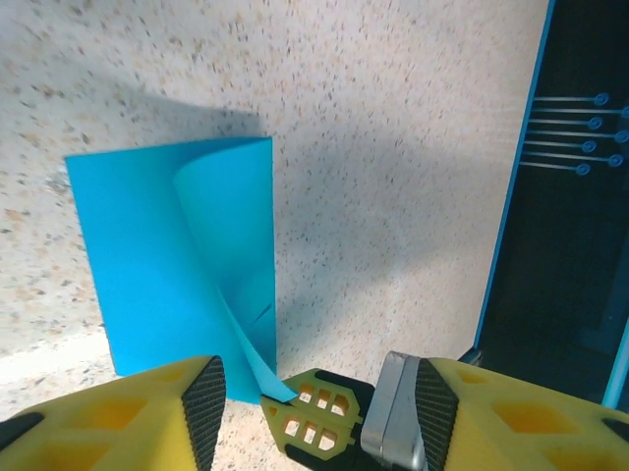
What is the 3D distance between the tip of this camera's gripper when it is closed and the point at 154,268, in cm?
11.9

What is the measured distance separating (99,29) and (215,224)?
9.5cm

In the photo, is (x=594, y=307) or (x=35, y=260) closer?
(x=35, y=260)

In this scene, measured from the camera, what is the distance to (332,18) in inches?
9.32

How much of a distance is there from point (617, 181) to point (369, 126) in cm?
53.4

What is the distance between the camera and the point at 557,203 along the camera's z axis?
2.137 feet

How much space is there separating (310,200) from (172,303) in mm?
112

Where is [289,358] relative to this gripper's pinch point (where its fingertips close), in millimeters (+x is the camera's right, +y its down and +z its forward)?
(-20, 57, 188)

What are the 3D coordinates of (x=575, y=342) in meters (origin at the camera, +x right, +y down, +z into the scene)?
(0.448, 0.185, 0.649)

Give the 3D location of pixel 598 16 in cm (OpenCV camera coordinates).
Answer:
(44.9, -34.7, 60.0)

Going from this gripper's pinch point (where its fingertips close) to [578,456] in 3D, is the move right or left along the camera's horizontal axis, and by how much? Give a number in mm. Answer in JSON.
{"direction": "right", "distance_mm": 38}

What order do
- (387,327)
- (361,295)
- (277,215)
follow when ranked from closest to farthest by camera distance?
(277,215), (361,295), (387,327)

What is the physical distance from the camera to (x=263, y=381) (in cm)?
22.6

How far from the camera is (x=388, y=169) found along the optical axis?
0.33 m

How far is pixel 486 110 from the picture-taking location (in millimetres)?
478

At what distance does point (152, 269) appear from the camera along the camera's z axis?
0.18 meters

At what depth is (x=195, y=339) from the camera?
20.7 centimetres

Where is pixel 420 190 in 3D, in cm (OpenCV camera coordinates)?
(10.6, -4.4, 38.4)

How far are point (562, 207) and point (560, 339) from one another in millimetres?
230

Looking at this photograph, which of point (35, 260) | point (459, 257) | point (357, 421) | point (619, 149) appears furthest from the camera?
point (619, 149)

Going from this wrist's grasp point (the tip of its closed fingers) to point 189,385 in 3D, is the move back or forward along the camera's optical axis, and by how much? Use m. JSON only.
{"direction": "back", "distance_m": 0.021}

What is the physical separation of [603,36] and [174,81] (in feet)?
2.35

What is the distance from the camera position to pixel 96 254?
0.529ft

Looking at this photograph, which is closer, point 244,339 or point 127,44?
point 127,44

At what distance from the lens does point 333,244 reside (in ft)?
0.95

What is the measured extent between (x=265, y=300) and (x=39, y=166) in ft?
0.47

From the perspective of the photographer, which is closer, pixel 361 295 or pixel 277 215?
pixel 277 215
